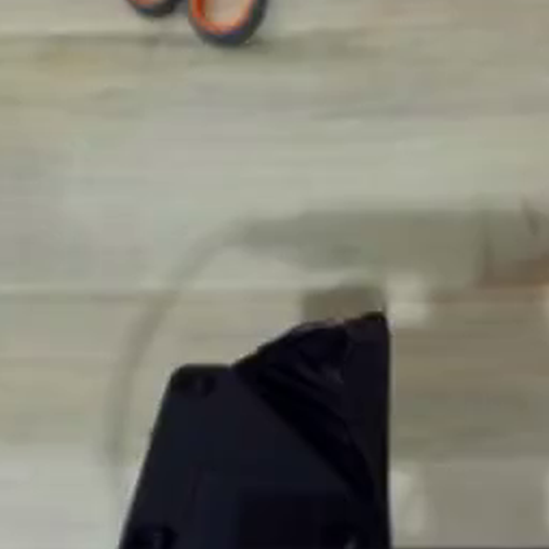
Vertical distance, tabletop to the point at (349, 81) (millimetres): 0
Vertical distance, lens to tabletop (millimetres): 424
